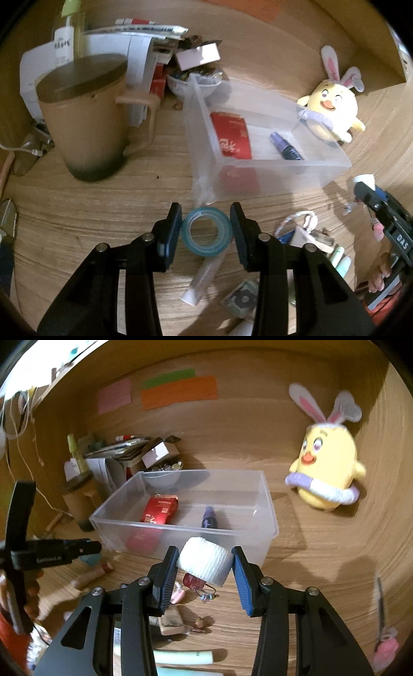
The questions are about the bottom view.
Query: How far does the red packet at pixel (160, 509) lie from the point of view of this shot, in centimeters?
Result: Roughly 29.0 cm from the viewpoint.
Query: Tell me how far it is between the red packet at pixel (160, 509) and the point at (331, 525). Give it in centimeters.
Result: Roughly 33.5 cm.
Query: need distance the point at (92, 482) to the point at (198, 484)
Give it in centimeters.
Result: I get 22.5 cm.
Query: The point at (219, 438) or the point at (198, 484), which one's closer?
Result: Looks like the point at (198, 484).
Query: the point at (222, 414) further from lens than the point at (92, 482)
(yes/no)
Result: yes
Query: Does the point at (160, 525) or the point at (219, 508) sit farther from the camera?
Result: Looks like the point at (219, 508).
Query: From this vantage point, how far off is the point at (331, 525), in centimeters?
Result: Approximately 23.4 cm.
